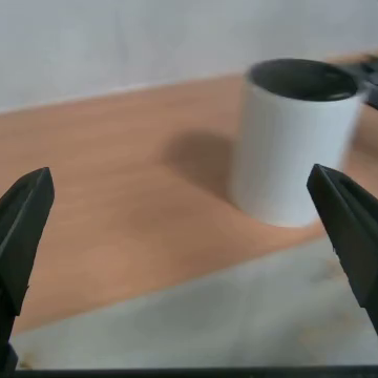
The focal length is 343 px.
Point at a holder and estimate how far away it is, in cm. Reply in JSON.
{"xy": [296, 147], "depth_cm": 41.7}
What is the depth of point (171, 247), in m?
0.479
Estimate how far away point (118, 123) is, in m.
0.760
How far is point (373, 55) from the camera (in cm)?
113.3
